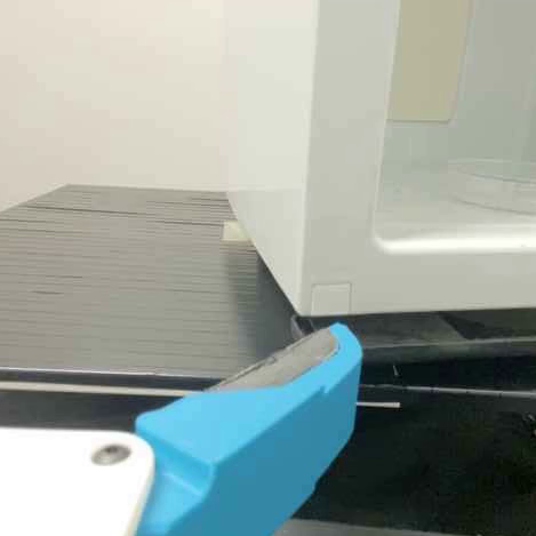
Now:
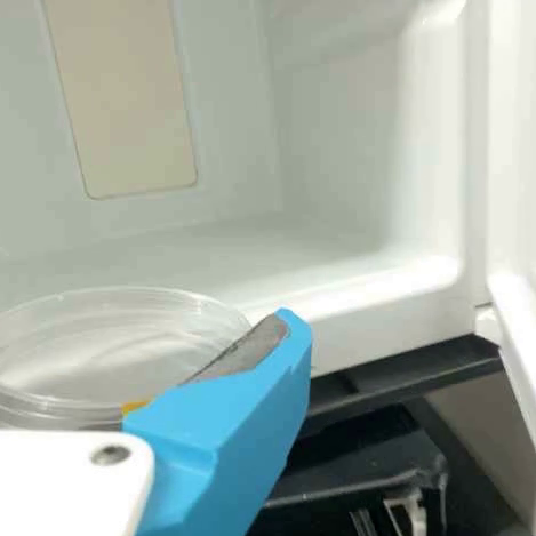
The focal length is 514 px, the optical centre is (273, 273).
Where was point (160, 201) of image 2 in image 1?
[414, 134]
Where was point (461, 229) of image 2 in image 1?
out of view
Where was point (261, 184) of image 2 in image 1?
[506, 134]
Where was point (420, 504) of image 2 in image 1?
out of view
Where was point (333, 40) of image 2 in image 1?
out of view
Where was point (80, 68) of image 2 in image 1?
out of view
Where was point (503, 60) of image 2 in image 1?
out of view
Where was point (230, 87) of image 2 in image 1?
[507, 35]
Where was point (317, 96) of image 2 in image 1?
out of view
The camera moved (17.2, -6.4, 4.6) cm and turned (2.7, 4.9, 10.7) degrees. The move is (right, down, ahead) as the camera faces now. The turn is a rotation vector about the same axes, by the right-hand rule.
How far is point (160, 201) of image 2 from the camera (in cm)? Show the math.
In image 1: (414, 134)
Lens distortion: small
Without the rotation = (414, 134) rotated by (-2.7, -4.9, -10.7) degrees = (342, 143)
Shift in x = 342 - 160 = 182 px
Pixels from centre = 342 - 273 = 69 px
Depth = (focal length * move right - pixels from centre * move ahead) / shift = (514 * 17.2 - 69 * 4.6) / 182 = (8840.8 - 317.4) / 182 = 8523.4 / 182 = 46.8 cm
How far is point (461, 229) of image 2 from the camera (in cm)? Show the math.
In image 1: out of view, so can't triangulate
Estimated depth: about 26.1 cm
